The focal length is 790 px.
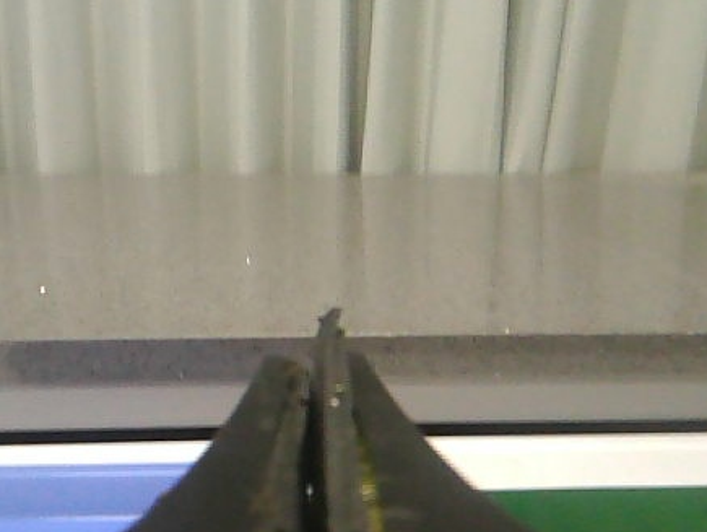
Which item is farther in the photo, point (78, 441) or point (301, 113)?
point (301, 113)

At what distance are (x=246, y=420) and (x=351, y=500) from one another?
2.1 cm

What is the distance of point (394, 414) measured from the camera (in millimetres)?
97

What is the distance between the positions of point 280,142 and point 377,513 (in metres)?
1.126

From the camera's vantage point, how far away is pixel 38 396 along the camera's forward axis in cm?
63.6

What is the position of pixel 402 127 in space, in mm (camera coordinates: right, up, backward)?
(71, 203, -1163)

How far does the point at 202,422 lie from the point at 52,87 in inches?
26.62

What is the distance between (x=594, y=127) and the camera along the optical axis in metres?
1.148

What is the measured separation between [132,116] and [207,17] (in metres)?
0.184

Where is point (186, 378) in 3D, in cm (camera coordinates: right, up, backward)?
(-13.4, -8.9, -63.6)

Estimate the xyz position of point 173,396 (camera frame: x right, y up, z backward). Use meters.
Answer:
(-0.146, -0.105, -0.644)

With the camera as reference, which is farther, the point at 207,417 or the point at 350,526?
the point at 207,417

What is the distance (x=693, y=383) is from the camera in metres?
0.660

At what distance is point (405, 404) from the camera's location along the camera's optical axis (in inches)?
25.94

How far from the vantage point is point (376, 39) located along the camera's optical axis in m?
1.111

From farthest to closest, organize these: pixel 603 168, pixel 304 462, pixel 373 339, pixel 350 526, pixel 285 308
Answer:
pixel 603 168 > pixel 285 308 > pixel 373 339 > pixel 304 462 > pixel 350 526

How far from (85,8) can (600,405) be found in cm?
84.5

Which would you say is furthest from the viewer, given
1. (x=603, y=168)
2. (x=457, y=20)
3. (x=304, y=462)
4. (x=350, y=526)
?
(x=603, y=168)

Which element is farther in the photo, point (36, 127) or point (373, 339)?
point (36, 127)

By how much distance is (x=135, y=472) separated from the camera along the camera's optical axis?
0.561m

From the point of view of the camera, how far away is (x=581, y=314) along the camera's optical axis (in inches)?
25.94

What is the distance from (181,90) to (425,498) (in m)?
1.119

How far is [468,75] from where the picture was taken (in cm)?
112.1
